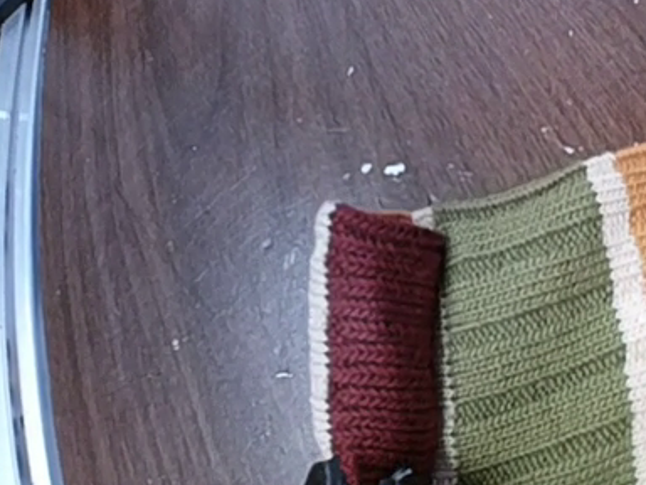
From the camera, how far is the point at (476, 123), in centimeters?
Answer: Its depth is about 11.8 cm.
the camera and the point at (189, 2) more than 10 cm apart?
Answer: yes
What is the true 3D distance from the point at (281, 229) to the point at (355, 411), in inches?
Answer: It comes to 2.2 in.
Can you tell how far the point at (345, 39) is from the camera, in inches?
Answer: The camera is 5.7 in from the point at (345, 39).
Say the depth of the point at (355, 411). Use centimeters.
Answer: The point at (355, 411) sits about 9.1 cm away.
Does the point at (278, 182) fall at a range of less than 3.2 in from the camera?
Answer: no
